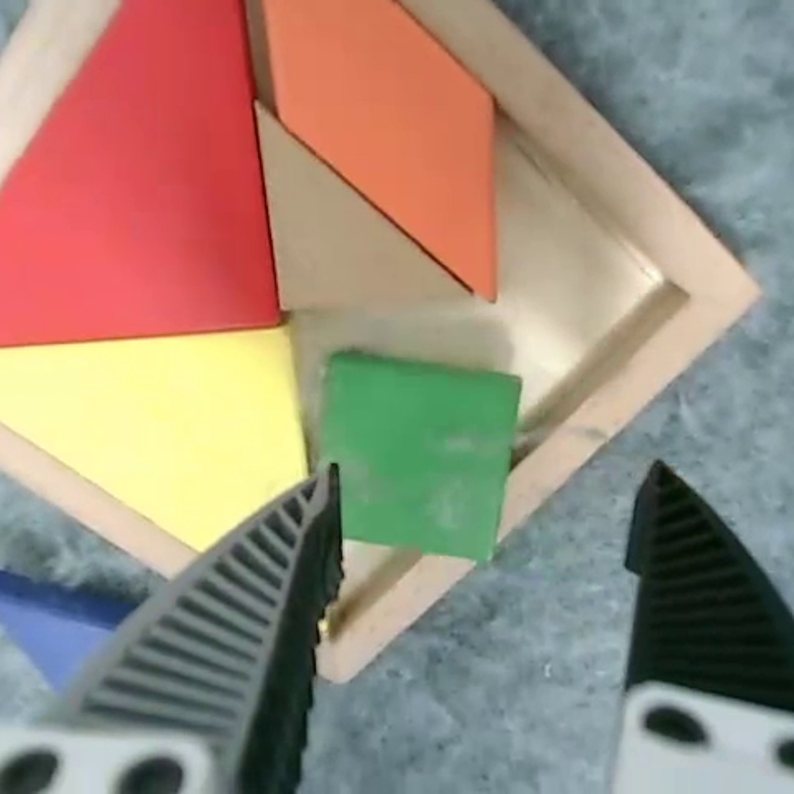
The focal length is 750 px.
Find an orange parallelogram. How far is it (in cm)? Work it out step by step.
Pixel: (381, 124)
Opposite edges: (348, 182), (456, 61)
Span in the image = sqrt((456 - 348)**2 + (182 - 61)**2) = 162 px
True span ~ 2.3 cm
Depth = focal length * true span / span in the image = 750 * 2.3 / 162 = 10.6 cm
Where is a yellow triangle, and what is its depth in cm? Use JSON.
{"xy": [143, 430], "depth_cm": 13.6}
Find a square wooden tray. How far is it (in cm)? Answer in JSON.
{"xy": [690, 278], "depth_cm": 12.3}
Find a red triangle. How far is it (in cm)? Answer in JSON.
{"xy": [126, 184], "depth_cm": 11.5}
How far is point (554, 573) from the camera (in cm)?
15.9
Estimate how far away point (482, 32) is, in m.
0.106
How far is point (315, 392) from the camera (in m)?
0.137
